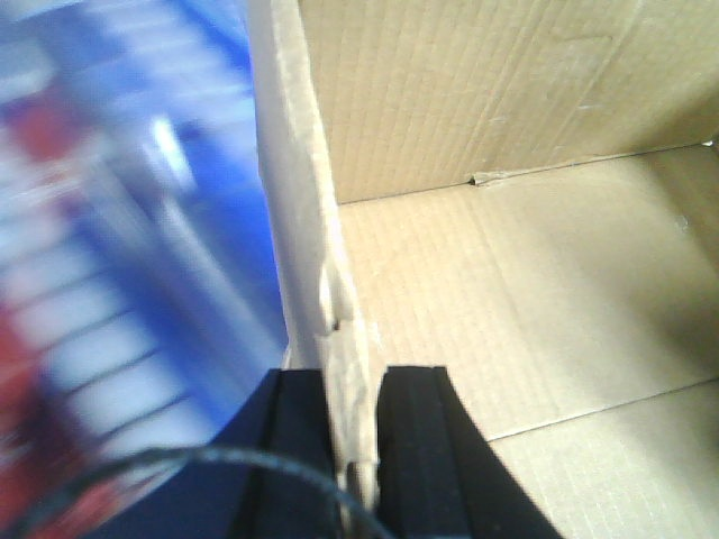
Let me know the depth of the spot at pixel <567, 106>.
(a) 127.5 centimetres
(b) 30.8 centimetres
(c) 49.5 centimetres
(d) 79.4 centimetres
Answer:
(b)
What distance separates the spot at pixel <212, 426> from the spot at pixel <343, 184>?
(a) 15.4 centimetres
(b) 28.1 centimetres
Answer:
(a)
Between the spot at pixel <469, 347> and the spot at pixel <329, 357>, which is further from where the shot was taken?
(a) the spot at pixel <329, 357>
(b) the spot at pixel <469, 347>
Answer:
(b)
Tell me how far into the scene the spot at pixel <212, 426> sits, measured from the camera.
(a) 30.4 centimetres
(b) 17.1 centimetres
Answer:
(a)
